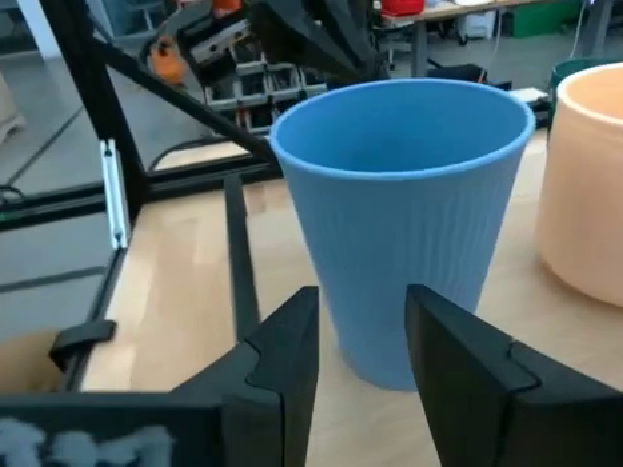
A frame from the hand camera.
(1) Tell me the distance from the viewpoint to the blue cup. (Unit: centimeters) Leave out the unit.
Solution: 17.5
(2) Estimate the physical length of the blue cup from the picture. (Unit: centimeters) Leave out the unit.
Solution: 10.2
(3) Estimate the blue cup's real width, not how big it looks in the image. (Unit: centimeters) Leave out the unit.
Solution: 6.5
